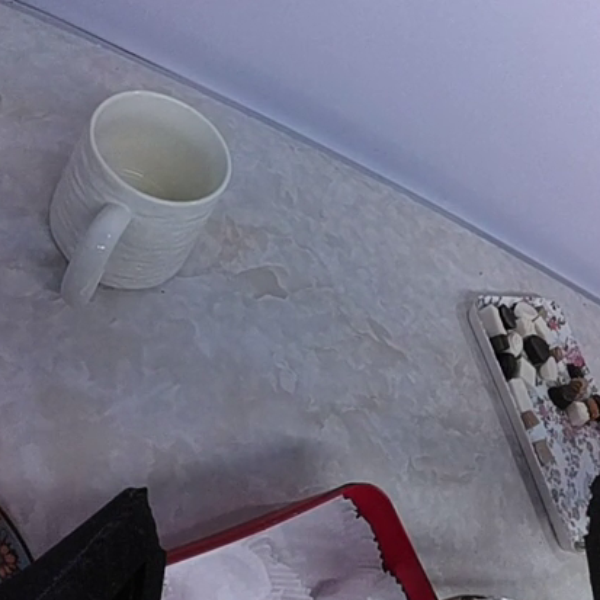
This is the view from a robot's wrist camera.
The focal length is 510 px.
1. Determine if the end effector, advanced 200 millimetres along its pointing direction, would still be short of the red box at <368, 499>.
No.
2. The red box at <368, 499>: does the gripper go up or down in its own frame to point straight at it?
Down.
